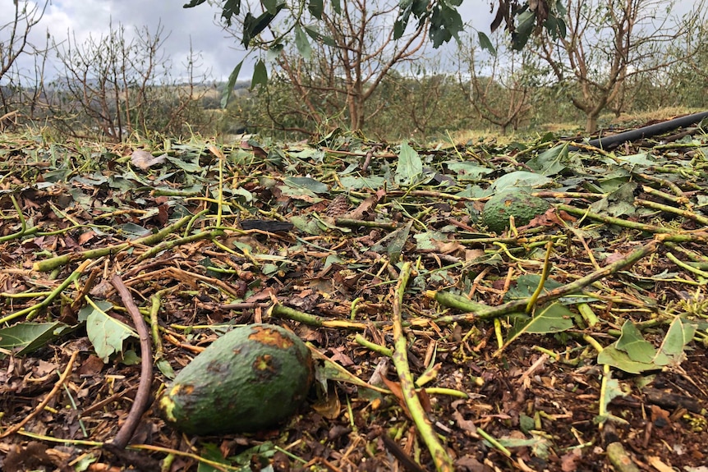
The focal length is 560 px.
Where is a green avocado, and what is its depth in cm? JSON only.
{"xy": [240, 383], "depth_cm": 35.1}
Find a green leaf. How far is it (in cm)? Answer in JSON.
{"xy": [542, 323], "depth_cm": 41.8}
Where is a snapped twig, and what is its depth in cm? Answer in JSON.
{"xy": [144, 368], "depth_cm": 38.4}
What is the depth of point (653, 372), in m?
0.378
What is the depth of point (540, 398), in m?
0.370
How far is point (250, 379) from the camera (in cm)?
35.2
